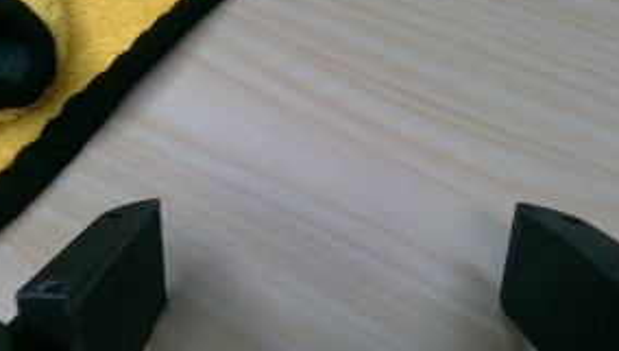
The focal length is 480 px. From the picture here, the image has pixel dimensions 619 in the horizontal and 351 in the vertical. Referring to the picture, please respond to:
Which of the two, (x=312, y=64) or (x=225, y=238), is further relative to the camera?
(x=312, y=64)

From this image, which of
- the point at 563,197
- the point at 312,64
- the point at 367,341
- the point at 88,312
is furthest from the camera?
the point at 312,64

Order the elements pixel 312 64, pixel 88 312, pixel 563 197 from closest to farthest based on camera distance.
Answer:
1. pixel 88 312
2. pixel 563 197
3. pixel 312 64

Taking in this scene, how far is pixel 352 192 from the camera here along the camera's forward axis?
0.119 metres

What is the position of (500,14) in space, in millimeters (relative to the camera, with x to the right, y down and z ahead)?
(61, -51, 156)

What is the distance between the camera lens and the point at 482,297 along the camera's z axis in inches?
4.21

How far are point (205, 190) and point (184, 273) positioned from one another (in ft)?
0.072

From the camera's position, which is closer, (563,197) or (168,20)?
(563,197)

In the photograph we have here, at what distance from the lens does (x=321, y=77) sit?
0.139 metres

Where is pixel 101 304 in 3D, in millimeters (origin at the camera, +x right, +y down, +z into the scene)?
(-28, 18, 63)

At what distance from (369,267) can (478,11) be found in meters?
0.096

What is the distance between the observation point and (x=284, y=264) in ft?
0.358

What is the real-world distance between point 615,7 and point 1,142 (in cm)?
18.8

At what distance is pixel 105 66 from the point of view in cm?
13.2

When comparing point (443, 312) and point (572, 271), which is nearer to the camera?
point (572, 271)

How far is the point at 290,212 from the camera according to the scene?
116 mm

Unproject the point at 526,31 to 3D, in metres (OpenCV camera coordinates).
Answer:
(0.067, -0.045, 0.152)

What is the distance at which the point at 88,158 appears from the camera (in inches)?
4.79

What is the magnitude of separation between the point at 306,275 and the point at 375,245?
0.018 meters

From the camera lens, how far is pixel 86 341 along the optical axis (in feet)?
0.192

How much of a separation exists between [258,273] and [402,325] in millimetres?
34

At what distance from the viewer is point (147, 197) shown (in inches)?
4.60

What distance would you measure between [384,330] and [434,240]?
2.5 centimetres
